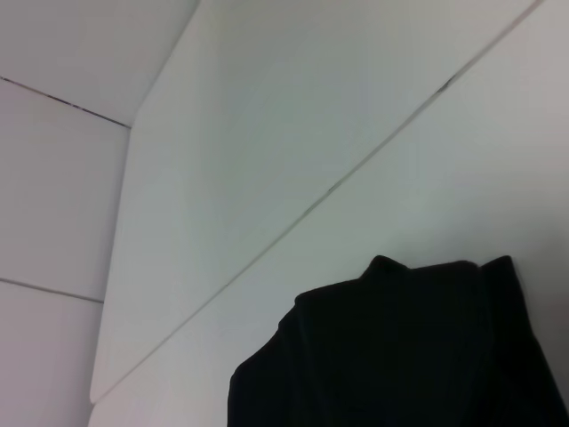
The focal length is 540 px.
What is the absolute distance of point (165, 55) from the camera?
1.03 metres

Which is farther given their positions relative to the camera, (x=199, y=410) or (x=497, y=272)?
(x=199, y=410)

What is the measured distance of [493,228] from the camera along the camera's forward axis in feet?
0.88

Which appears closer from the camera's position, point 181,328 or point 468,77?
point 468,77

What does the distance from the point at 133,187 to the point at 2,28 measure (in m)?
0.35

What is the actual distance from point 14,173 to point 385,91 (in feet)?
2.61

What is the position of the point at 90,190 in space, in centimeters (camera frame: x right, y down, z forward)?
(-37.8, -4.5, 102.7)

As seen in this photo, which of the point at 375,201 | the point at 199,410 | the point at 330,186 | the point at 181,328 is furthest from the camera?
the point at 181,328

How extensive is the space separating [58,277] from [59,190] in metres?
0.17

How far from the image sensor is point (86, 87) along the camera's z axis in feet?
3.50

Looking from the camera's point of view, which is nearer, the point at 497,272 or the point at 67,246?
the point at 497,272

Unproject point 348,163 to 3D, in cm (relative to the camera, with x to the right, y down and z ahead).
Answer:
(4.3, -3.8, 39.8)

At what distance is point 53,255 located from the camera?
929 millimetres

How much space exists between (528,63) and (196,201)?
45.9cm

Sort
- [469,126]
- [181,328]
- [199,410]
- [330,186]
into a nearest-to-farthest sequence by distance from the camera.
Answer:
[469,126] → [330,186] → [199,410] → [181,328]

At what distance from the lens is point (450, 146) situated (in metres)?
0.31

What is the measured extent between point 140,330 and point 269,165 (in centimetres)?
32.9

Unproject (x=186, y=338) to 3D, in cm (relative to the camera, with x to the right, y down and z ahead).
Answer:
(-10.9, 13.0, 56.9)

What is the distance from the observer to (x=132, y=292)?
798 mm

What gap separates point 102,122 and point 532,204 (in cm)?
101.4

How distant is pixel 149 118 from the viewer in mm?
1039

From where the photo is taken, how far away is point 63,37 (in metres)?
0.97

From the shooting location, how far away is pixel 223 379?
470mm
